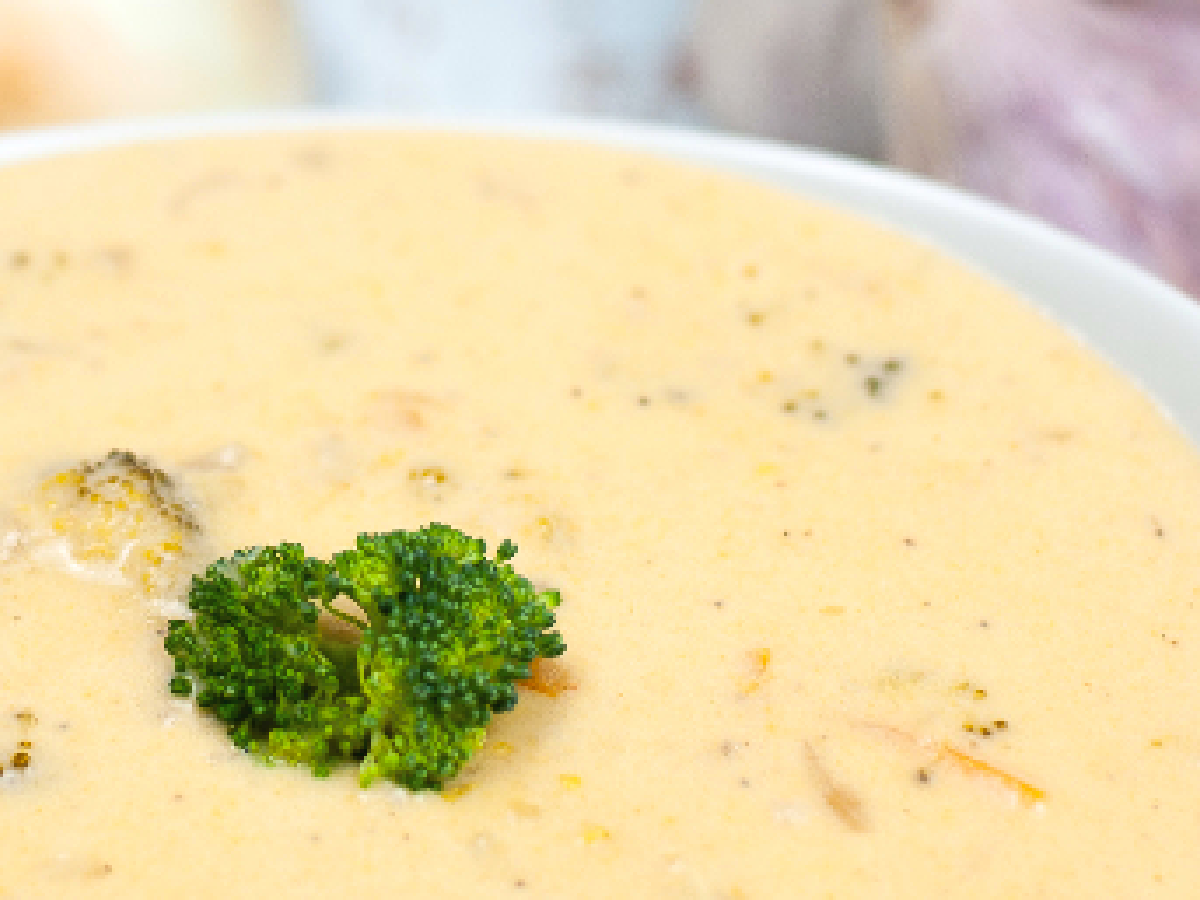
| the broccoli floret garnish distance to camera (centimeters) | 43 |
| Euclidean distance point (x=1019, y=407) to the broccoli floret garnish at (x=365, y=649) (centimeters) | 7 |
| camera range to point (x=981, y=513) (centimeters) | 46 |
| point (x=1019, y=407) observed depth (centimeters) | 47 |
